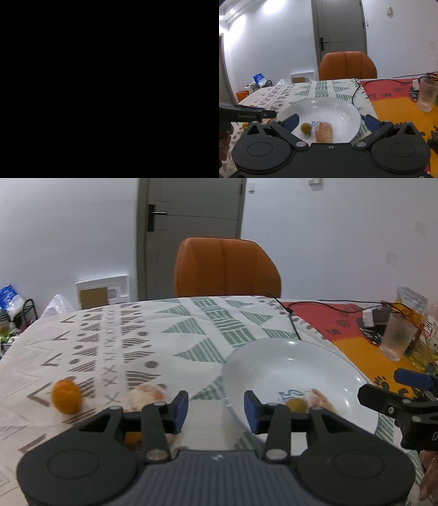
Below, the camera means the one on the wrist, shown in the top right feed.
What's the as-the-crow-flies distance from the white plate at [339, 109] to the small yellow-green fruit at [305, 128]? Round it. around 11 centimetres
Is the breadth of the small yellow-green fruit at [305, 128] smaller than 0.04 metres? yes
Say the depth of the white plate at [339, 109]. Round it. around 28 centimetres
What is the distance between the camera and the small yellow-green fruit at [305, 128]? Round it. around 22 centimetres
